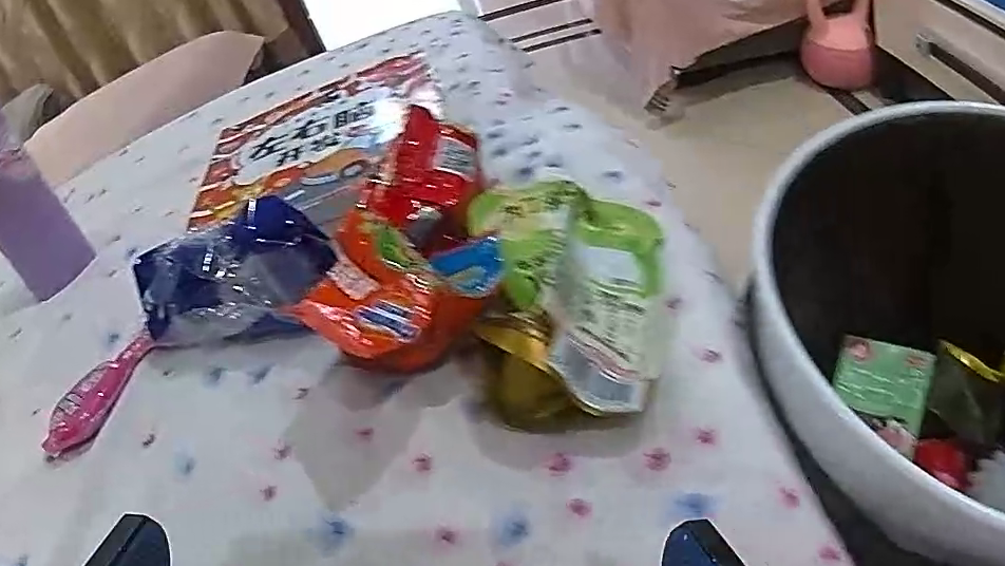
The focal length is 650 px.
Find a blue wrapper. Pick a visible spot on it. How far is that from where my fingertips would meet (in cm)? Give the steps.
Where the fingertips would meet: at (416, 519), depth ≈ 12.9 cm
Blue wrapper: at (217, 280), depth ≈ 27.1 cm
Ahead = object depth - fingertip depth = 27.1 - 12.9 = 14.2 cm
Right of the fingertips ≈ -8.4 cm
Down from the fingertips ≈ -6.2 cm
Distance = sqrt(ahead^2 + right^2 + down^2) = sqrt(14.2^2 + (-8.4)^2 + (-6.2)^2) = 17.6 cm
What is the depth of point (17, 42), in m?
1.995
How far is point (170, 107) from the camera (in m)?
1.504
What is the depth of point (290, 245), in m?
0.267
